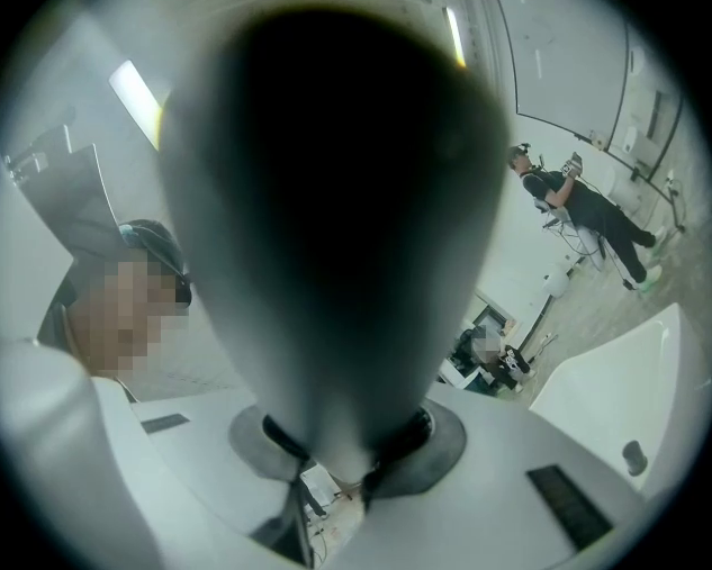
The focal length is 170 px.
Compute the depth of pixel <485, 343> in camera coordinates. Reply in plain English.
I'd say 196 cm.
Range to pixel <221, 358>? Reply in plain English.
Around 201 cm.
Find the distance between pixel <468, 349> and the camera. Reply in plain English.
Depth: 271 cm.
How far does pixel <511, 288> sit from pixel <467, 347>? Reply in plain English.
Roughly 164 cm.
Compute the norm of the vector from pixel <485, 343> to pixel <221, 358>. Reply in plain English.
Close to 382 cm.
